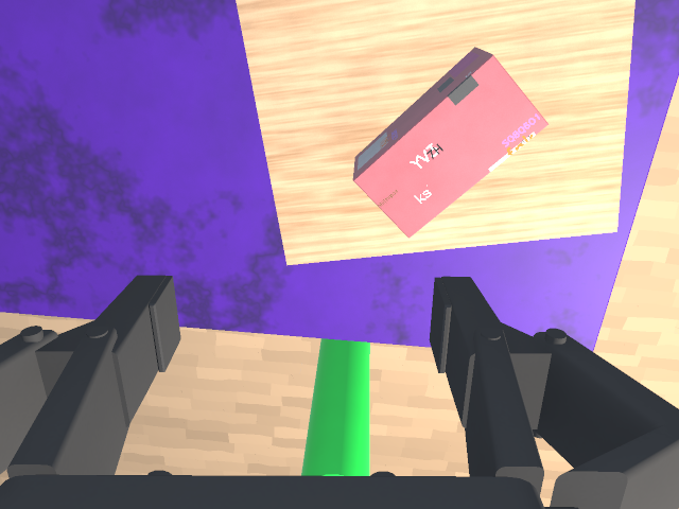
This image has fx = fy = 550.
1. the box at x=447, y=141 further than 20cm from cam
yes
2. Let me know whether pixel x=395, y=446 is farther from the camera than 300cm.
no
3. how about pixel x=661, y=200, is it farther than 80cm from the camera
yes
